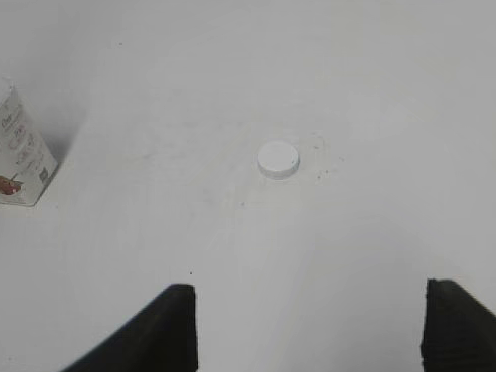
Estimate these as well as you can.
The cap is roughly 3.9 centimetres across.
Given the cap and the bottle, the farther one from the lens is the cap.
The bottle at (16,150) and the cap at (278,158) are 21.1 centimetres apart.
